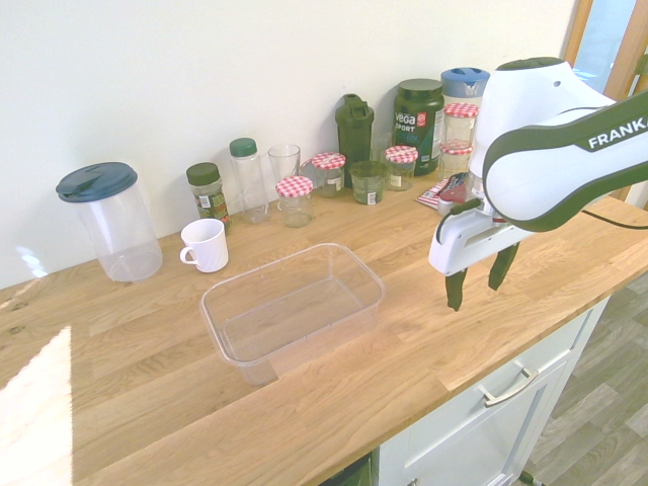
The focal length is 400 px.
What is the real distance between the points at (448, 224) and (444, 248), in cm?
3.2
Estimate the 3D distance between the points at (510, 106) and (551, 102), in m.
0.038
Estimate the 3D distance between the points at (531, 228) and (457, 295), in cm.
22.5
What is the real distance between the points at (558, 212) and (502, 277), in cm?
30.0
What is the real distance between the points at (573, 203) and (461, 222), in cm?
17.0
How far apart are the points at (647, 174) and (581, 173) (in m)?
0.042
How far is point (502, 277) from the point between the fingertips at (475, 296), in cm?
5.0
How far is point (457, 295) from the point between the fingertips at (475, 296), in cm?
6.5
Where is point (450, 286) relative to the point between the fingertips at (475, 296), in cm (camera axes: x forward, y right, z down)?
-4.1, -5.3, -2.0
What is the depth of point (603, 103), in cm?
38.9
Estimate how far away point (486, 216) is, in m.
0.511
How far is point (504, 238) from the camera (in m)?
0.555
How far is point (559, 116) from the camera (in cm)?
38.0
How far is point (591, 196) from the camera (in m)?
0.326
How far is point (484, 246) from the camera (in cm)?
53.9
